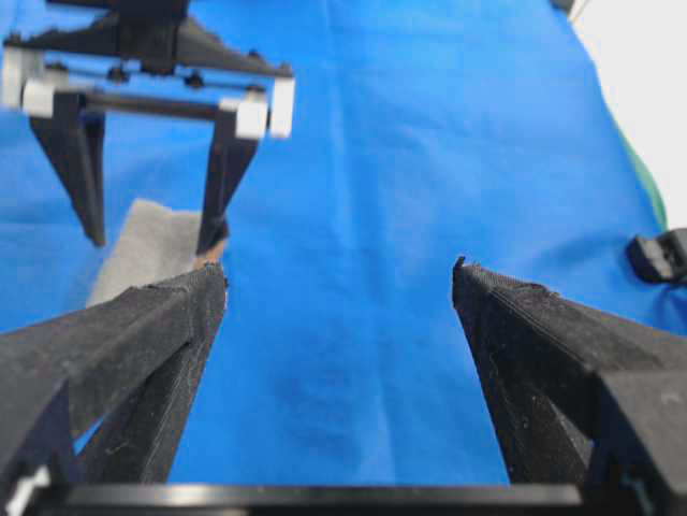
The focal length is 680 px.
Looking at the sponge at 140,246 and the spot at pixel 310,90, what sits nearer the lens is the sponge at 140,246.
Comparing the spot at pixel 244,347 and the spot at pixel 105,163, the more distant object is the spot at pixel 105,163.
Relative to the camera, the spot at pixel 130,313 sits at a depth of 4.8 inches.
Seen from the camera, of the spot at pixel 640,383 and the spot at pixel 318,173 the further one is the spot at pixel 318,173.
